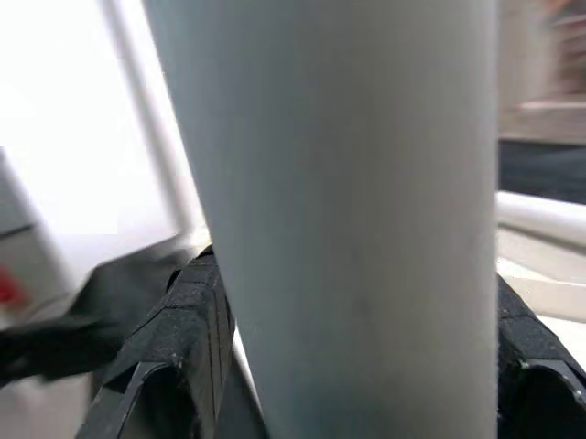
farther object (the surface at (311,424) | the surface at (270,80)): surface at (311,424)
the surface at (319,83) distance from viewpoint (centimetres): 4
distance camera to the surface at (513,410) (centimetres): 6
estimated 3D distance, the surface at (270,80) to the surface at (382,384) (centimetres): 4
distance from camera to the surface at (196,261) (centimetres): 9
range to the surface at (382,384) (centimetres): 5
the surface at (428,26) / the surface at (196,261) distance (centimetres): 7
